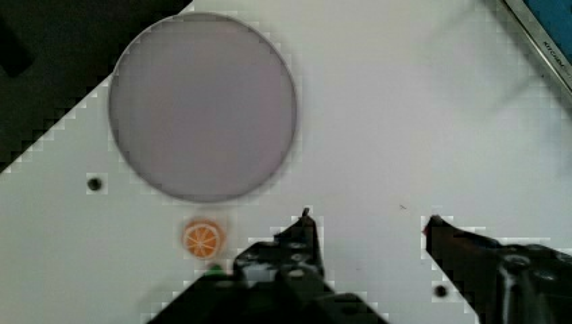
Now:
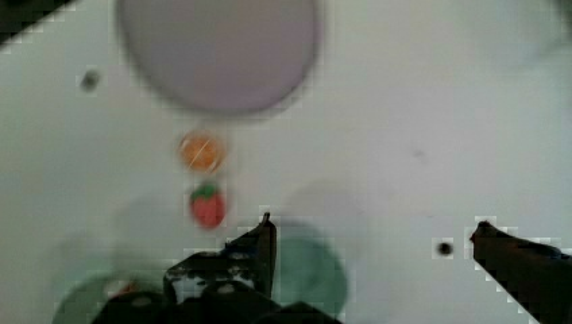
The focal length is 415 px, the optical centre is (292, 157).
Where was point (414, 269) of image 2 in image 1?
[413, 164]
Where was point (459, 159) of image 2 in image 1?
[438, 59]
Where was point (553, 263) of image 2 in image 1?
on the gripper
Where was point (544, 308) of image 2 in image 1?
on the gripper
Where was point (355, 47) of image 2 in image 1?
out of view
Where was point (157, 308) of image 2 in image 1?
on the gripper
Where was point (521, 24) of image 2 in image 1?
out of view
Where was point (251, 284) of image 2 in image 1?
on the gripper
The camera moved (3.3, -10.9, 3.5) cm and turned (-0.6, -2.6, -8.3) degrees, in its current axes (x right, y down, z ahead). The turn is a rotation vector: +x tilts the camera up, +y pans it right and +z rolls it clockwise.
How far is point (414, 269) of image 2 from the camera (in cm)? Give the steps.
Match in image 1: (413, 164)
Lens distortion: small
With the camera's turn undone = (413, 164) rotated by (0.6, 2.6, 8.3) degrees = (432, 179)
Parallax in y = 179 − 269 = -90 px
Pixels from centre = 179 − 157 = 22 px
Depth = (focal length × move down − pixels from centre × move ahead) / parallax = (415 × (-10.9) − 22 × 3.5) / (-90) = (-4523.5 − 77) / (-90) = -4600.5 / (-90) = 51.1 cm
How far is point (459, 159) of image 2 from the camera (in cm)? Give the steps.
Match in image 1: (438, 59)
Lens distortion: small
With the camera's turn undone = (438, 59) rotated by (0.6, 2.6, 8.3) degrees = (473, 77)
Parallax in y = 77 − 159 = -82 px
Pixels from centre = 77 − 157 = -80 px
Depth = (focal length × move down − pixels from centre × move ahead) / parallax = (415 × (-10.9) − (-80) × 3.5) / (-82) = (-4523.5 − (-280)) / (-82) = -4243.5 / (-82) = 51.8 cm
